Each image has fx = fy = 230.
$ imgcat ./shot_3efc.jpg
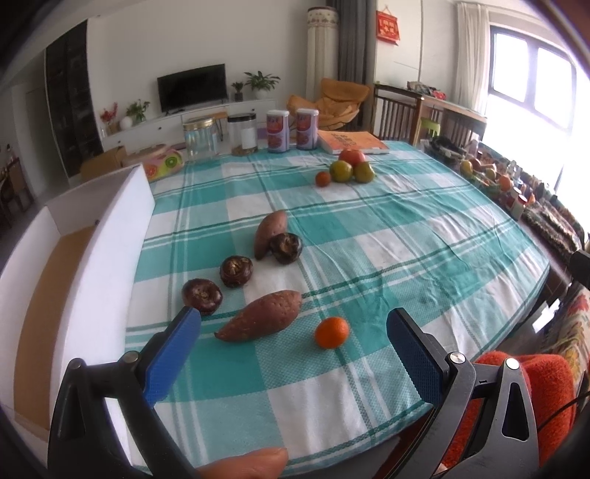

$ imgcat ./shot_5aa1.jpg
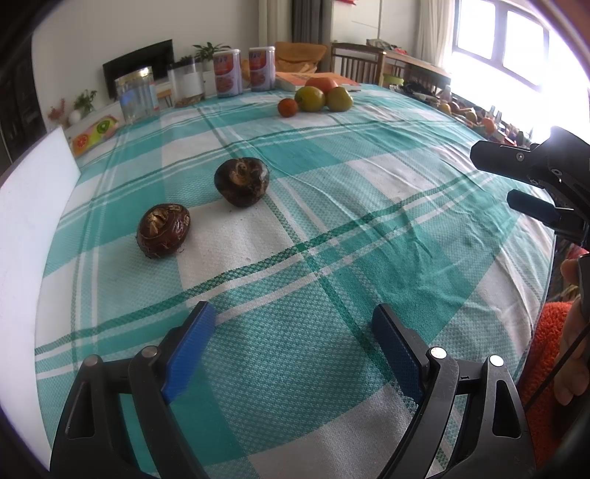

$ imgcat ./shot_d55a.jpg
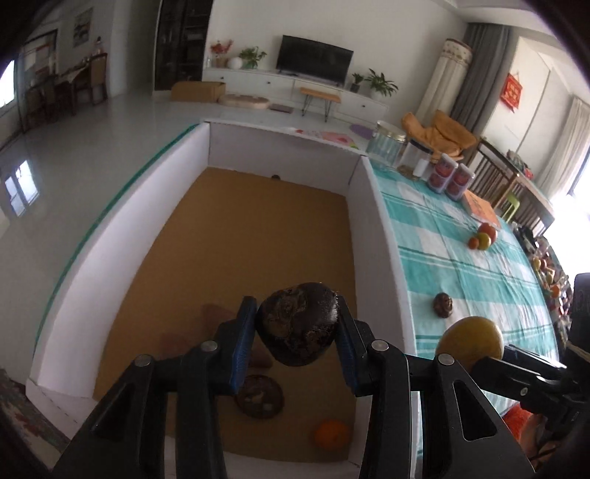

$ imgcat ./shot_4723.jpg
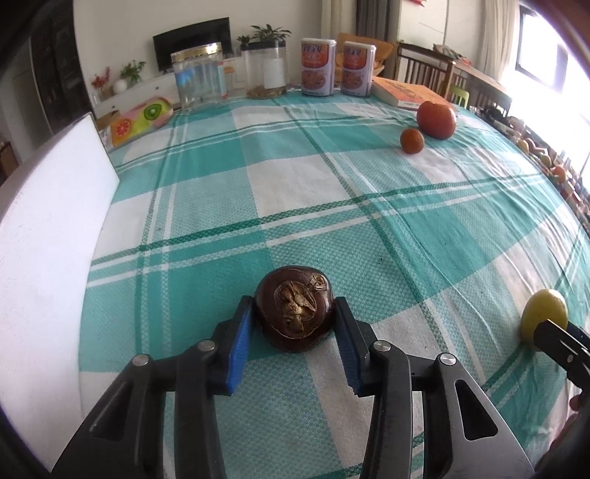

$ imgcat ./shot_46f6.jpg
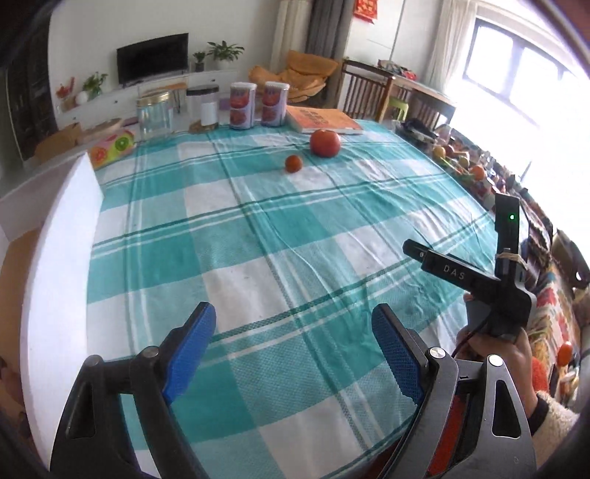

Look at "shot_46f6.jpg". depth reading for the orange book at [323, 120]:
0.57 m
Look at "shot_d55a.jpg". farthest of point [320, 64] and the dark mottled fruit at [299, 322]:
point [320, 64]
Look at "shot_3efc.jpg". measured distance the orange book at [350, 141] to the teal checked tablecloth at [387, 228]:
0.39 m
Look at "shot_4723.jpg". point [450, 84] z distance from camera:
1.30 m
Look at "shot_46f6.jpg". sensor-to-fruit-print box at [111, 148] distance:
0.36 m
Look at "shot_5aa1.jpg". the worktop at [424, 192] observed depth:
0.20 m
